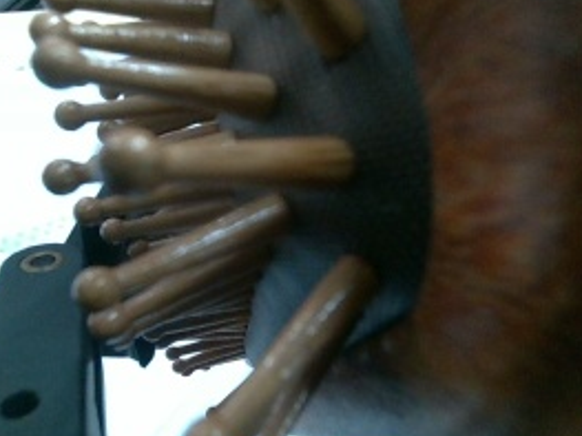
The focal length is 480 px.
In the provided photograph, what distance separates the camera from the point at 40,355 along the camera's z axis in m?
0.061

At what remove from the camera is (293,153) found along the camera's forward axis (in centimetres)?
6.1

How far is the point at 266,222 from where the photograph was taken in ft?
0.233

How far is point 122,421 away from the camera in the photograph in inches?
10.65

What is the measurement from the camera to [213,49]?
7.9cm

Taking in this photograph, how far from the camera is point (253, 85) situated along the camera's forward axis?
7.1 cm

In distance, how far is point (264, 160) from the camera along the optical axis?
0.200ft

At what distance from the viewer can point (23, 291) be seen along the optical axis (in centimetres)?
7.3

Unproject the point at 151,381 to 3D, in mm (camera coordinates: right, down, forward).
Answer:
(-90, 106, 298)

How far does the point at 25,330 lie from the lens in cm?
6.5
